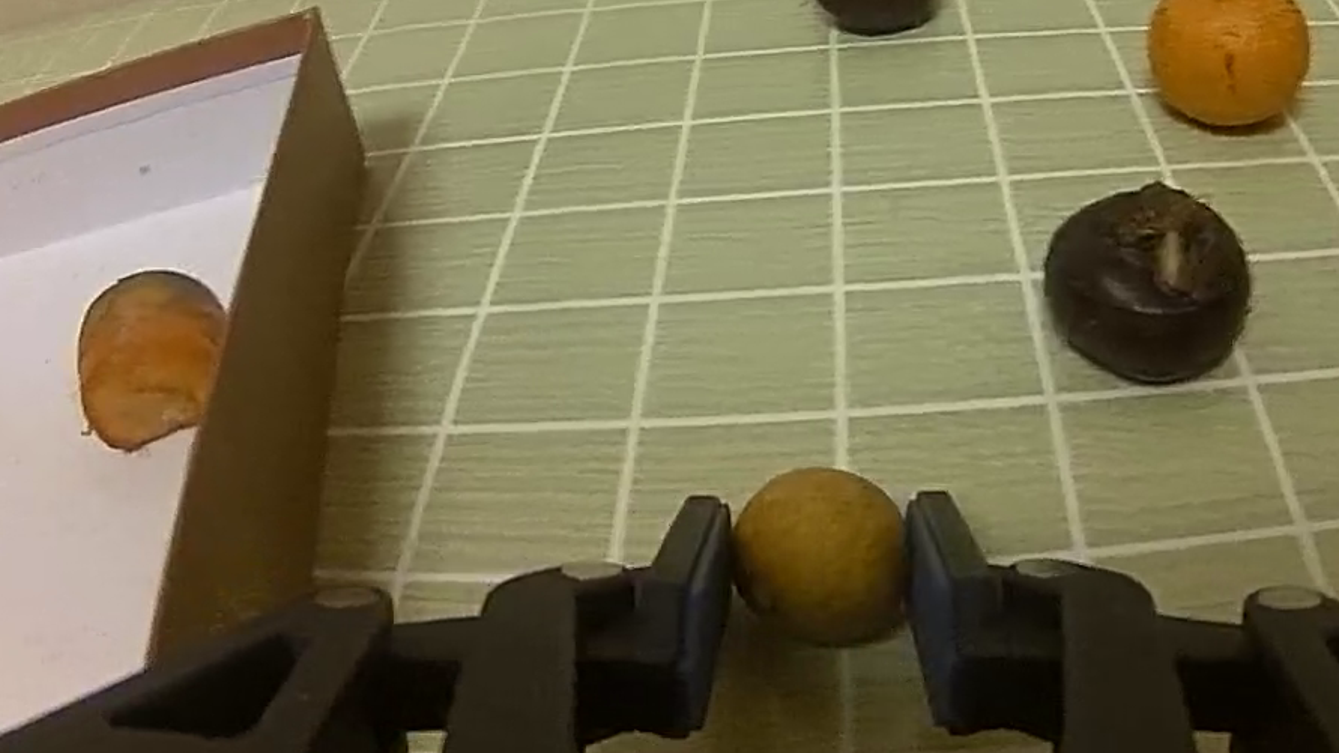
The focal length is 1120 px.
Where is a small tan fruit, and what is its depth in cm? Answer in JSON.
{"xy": [821, 558], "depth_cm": 13.9}
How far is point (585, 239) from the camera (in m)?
0.246
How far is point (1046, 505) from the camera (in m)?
0.179
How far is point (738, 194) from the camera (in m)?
0.255
